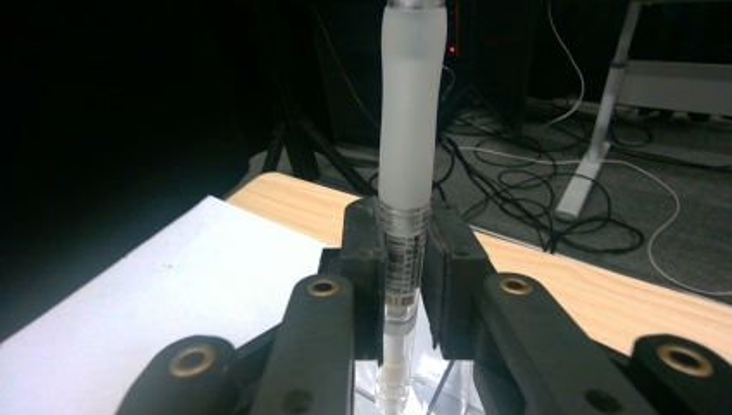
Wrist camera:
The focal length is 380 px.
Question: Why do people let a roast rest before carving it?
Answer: Resting helps the meat keep more of its juices when it is cut.

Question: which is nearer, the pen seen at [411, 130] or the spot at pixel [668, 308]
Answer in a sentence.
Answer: Pretty sure it's the pen seen at [411, 130].

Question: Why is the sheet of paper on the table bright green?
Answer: It isn't green; the paper is white.

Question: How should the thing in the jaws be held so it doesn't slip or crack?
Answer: Firmly but gently, around its middle.

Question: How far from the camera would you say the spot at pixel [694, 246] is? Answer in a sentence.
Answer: It's 1.091 metres away.

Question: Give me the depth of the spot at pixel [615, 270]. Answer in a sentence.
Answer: The camera is 1.075 metres from the spot at pixel [615, 270].

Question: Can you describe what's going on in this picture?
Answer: A black gripper is holding an upright pen with a frosted, translucent grip over a light wooden tabletop. A white sheet of paper lies on the left side of the table. Behind it, black and white cables are tangled on a dark grey floor near a pale metal leg.

